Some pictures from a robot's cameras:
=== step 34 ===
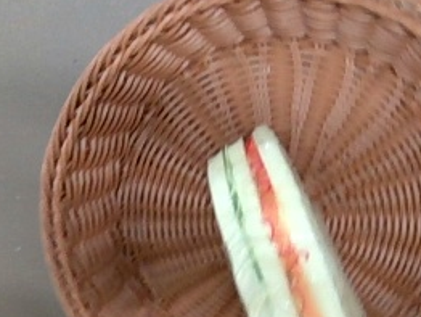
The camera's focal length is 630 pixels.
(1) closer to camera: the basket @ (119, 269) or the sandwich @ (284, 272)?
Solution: sandwich
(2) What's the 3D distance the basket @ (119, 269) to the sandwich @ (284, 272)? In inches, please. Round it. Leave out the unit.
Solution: 5
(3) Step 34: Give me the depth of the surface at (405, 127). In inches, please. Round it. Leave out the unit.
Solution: 15
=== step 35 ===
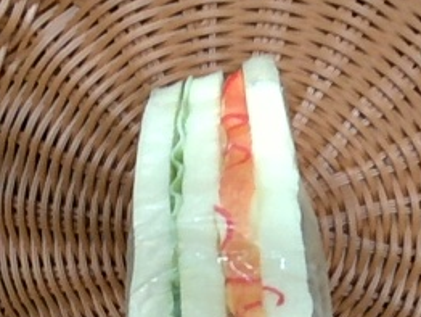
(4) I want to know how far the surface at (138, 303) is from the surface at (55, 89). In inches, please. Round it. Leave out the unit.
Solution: 4
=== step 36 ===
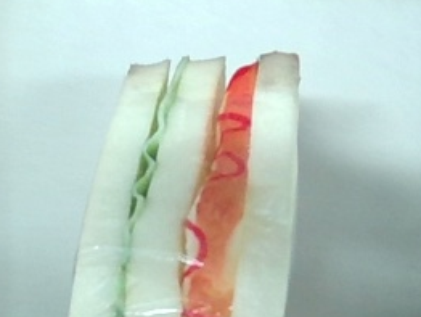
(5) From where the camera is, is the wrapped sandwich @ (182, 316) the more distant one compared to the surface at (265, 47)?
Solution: No
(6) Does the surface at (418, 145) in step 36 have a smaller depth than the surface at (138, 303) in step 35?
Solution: No
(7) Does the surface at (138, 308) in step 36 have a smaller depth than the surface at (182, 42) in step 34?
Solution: Yes
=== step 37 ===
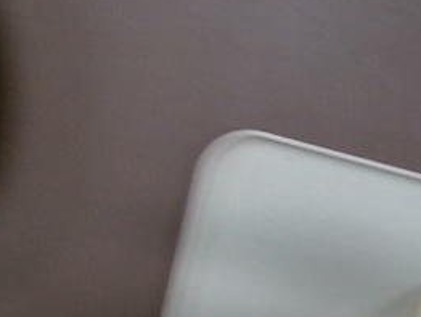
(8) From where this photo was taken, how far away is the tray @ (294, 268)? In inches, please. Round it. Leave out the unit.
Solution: 16
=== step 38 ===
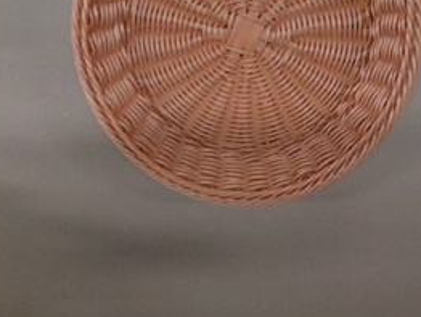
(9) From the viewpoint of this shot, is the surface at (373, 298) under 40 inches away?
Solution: Yes
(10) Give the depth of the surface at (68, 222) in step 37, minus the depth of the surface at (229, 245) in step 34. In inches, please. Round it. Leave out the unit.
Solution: 3
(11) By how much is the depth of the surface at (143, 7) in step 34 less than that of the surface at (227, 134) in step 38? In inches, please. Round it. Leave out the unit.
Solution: 8
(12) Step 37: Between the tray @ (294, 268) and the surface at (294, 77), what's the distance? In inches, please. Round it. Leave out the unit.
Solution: 5
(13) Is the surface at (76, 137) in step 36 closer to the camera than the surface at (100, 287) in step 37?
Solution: Yes
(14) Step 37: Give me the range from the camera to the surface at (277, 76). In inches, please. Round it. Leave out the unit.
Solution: 16
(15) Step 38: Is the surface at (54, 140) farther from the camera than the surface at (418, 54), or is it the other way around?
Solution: surface at (54, 140)
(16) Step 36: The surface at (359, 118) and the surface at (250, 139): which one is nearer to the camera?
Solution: surface at (250, 139)
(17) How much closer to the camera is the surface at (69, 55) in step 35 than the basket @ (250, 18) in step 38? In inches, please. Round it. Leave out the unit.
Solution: 13
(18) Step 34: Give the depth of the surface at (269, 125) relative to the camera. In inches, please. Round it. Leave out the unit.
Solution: 15
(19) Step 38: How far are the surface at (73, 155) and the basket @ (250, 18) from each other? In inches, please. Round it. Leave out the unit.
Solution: 9
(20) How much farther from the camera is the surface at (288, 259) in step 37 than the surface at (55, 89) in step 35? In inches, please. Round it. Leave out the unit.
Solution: 6
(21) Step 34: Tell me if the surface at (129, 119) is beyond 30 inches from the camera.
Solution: No
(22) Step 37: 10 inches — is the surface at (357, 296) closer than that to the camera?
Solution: No
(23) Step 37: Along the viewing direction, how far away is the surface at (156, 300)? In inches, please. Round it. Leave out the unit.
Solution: 17
